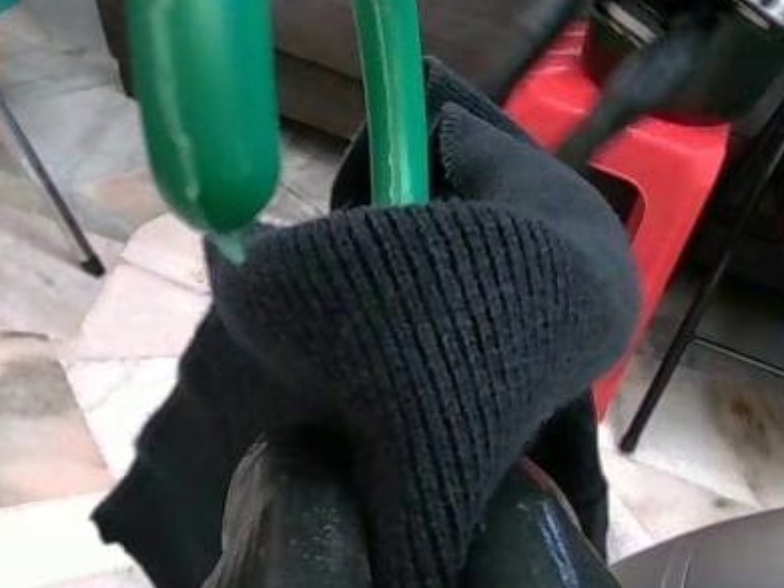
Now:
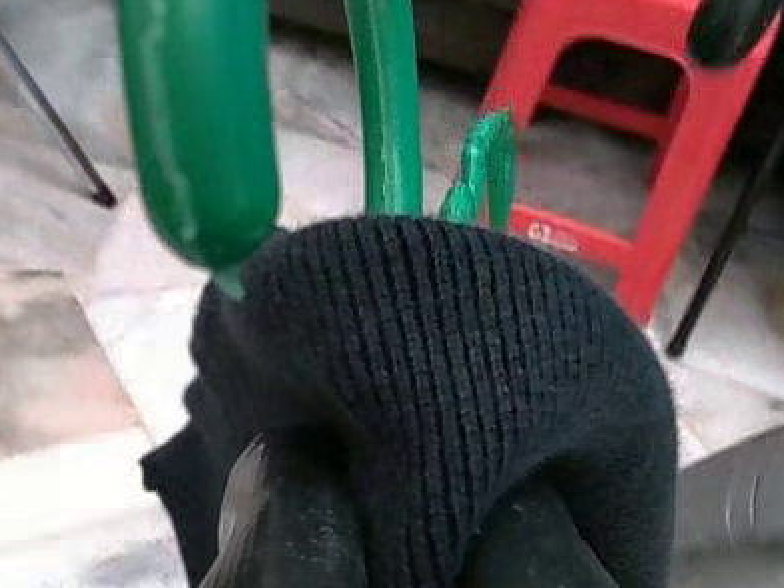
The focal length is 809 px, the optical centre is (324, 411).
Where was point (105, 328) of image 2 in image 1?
[86, 392]
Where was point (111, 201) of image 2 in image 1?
[99, 271]
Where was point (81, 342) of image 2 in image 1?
[61, 404]
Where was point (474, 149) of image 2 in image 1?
moved
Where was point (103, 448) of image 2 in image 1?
[74, 508]
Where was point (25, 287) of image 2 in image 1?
[10, 348]
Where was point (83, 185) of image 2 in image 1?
[73, 254]
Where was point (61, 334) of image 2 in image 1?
[42, 395]
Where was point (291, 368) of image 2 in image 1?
on the gripper
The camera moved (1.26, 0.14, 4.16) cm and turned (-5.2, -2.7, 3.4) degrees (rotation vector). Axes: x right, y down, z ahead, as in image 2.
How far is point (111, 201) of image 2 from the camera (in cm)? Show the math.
Match in image 1: (99, 271)
Lens distortion: small
Without the rotation = (99, 271) rotated by (5.2, 2.7, -3.4) degrees = (126, 209)
Parallax in x = 126 - 111 = 15 px
Pixels from centre = 126 - 324 = -198 px
Depth = (focal length × move right - pixels from centre × move ahead) / parallax = (809 × 1.26 - (-198) × 4.16) / 15 = (1019.34 - (-823.68)) / 15 = 1843.02 / 15 = 122.9 cm
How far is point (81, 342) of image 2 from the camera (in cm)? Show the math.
Match in image 1: (61, 404)
Lens distortion: small
Without the rotation = (61, 404) rotated by (5.2, 2.7, -3.4) degrees = (99, 345)
Parallax in x = 99 - 81 = 18 px
Pixels from centre = 99 - 324 = -225 px
Depth = (focal length × move right - pixels from centre × move ahead) / parallax = (809 × 1.26 - (-225) × 4.16) / 18 = (1019.34 - (-936)) / 18 = 1955.34 / 18 = 108.6 cm
